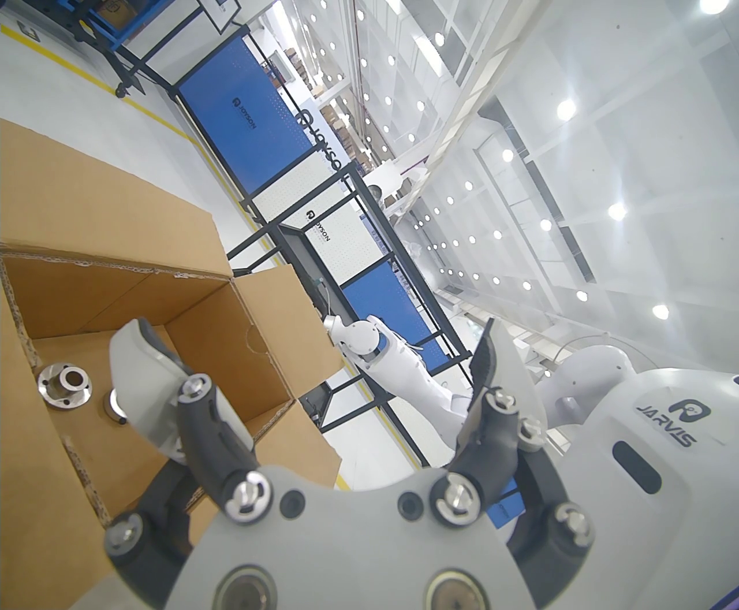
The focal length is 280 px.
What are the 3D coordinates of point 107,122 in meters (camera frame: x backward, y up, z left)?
(-1.610, 1.188, 1.557)

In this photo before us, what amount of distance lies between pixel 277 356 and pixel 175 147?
277.6cm

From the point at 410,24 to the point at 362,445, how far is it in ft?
18.928

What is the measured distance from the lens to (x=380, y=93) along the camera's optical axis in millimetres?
5267

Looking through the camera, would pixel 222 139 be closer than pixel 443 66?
Yes

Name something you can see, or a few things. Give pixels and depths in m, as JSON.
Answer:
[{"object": "flanged metal hub", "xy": [65, 385], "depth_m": 0.277}]

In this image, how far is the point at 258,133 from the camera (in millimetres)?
2855

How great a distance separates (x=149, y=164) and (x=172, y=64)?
5.730 feet

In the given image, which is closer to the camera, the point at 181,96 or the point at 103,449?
the point at 103,449

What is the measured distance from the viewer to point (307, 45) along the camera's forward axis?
470.4 centimetres

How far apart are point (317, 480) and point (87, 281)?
1.116 feet

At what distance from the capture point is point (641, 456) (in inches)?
10.39

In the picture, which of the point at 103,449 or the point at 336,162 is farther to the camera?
the point at 336,162

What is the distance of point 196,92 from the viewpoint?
2.819 m

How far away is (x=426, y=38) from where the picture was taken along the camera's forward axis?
3993mm

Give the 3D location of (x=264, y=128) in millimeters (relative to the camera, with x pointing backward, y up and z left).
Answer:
(-2841, 1906, 940)

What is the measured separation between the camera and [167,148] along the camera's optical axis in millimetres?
2162

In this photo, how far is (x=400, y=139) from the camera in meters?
5.525
